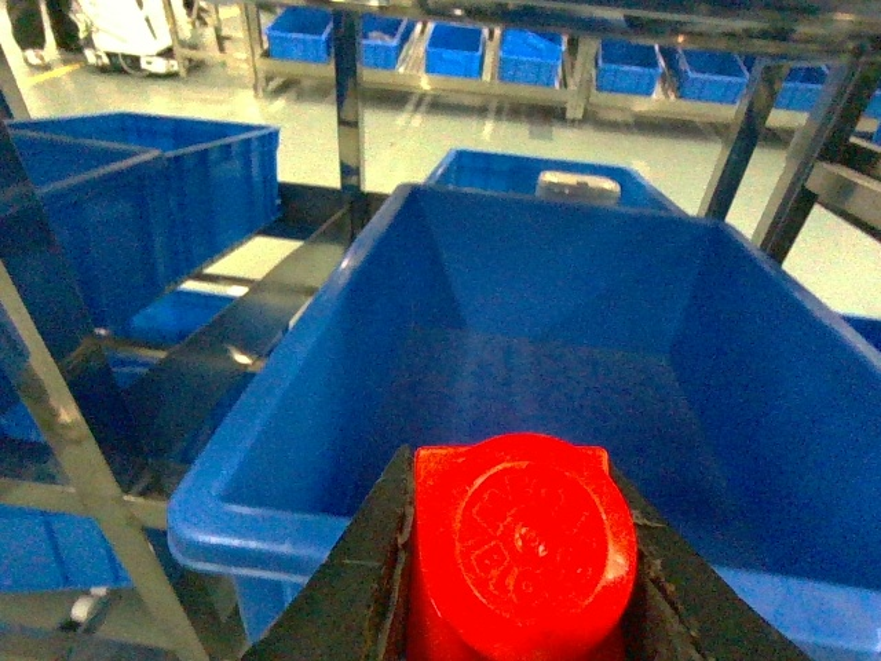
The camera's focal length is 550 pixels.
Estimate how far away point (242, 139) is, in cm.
88.7
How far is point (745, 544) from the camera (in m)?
0.427
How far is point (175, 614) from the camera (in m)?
0.546
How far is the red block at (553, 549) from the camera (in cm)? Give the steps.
Actual size ≈ 2.8 cm
Edge pixels: (414, 544), (636, 552)
Size in the image = √((636 − 414)² + (552 − 544)²) = 222 px
Depth = focal length × actual size / size in the image = 550 × 2.8 / 222 = 6.9 cm
